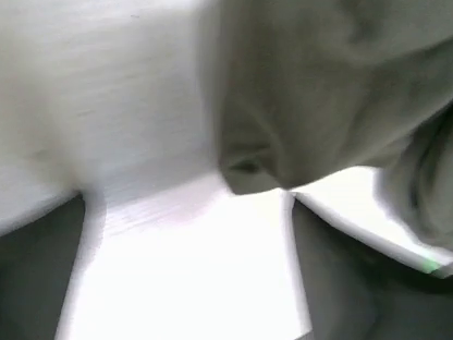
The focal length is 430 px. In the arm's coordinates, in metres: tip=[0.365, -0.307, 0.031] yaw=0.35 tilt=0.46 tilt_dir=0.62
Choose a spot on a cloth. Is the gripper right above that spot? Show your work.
Cloth: pixel (387, 39)
Where the gripper would land: (170, 173)
Offset right in the picture ≈ 0.063 m
Offset up in the picture ≈ 0.052 m
Picture right, in the arm's axes = (cos(yaw), sin(yaw)) = (cos(0.35), sin(0.35)) = (0.939, 0.343)
Picture up, in the arm's axes = (-sin(yaw), cos(yaw)) = (-0.343, 0.939)
Move = offset right * picture right + offset up * picture up = 0.063 * (0.939, 0.343) + 0.052 * (-0.343, 0.939) = (0.041, 0.070) m
New position = tip + move = (0.365, -0.307) + (0.041, 0.070) = (0.406, -0.237) m
Distance to move = sqrt(0.041^2 + 0.070^2) = 0.081 m
Lined up (within 0.02 m)? 0.081 >= 0.02, so no
